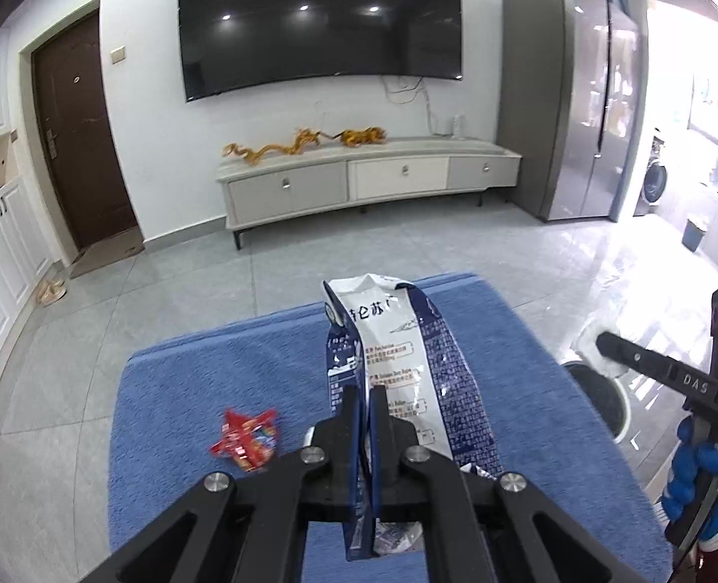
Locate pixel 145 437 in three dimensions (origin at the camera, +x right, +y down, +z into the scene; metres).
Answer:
(-0.263, 0.172, 0.278)

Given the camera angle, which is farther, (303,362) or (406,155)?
(406,155)

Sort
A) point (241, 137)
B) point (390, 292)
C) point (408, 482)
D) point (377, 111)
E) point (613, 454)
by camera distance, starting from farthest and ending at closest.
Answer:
1. point (377, 111)
2. point (241, 137)
3. point (613, 454)
4. point (390, 292)
5. point (408, 482)

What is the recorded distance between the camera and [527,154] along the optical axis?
5.543 feet

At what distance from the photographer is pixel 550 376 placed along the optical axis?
0.34m

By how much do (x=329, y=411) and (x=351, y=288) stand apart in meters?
0.21

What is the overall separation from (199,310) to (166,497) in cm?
107.6

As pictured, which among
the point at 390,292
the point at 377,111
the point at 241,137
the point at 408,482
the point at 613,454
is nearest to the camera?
the point at 408,482

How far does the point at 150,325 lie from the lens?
111.3cm

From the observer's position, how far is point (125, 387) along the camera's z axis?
33.0 cm

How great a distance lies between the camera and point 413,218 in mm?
1747

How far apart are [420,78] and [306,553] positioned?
81.06 inches

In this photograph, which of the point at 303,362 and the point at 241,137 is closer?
the point at 303,362

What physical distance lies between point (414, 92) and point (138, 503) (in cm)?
205.3

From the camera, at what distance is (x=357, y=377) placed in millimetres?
123

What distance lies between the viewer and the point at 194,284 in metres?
1.32

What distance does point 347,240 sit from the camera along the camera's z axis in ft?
5.11

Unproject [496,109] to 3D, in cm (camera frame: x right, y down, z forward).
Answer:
(96.0, -131.8, 176.7)

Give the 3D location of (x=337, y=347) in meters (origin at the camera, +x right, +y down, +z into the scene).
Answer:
(-0.010, 0.026, 0.141)

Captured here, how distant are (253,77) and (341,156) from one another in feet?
2.10

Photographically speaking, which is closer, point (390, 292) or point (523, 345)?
point (390, 292)

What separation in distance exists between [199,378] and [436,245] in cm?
134.3

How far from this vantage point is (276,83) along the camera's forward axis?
1305 mm
